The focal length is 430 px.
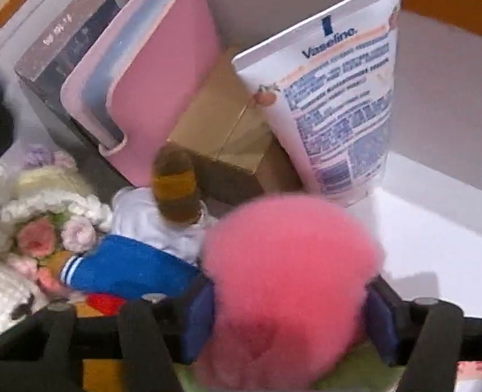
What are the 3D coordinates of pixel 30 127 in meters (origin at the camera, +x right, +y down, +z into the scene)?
(-0.117, -0.036, 0.220)

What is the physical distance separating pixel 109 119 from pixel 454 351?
143 mm

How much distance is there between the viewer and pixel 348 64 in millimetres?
137

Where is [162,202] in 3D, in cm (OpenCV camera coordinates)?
(-3.0, 0.2, 16.4)

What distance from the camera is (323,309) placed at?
105mm

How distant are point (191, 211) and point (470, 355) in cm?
11.4

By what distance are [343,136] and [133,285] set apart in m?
0.100

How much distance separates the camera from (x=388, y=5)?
122 millimetres

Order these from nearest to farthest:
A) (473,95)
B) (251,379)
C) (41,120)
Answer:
(251,379) < (473,95) < (41,120)

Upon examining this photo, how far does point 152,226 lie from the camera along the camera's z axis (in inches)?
6.79

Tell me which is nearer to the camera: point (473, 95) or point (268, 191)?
point (473, 95)

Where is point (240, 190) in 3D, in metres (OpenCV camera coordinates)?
(0.000, -0.002, 0.183)

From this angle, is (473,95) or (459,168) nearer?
(473,95)

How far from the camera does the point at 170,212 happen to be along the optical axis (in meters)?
0.165

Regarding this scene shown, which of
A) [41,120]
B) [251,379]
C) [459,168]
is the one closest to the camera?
[251,379]

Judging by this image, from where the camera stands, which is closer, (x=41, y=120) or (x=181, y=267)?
(x=181, y=267)

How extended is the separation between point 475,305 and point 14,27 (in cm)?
25.7

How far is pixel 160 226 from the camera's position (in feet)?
0.565

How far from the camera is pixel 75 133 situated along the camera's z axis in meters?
0.203

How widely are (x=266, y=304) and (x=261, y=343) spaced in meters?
0.010

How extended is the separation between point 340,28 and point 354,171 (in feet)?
0.245

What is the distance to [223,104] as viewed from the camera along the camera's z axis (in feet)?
0.595

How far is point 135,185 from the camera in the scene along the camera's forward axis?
0.197 meters
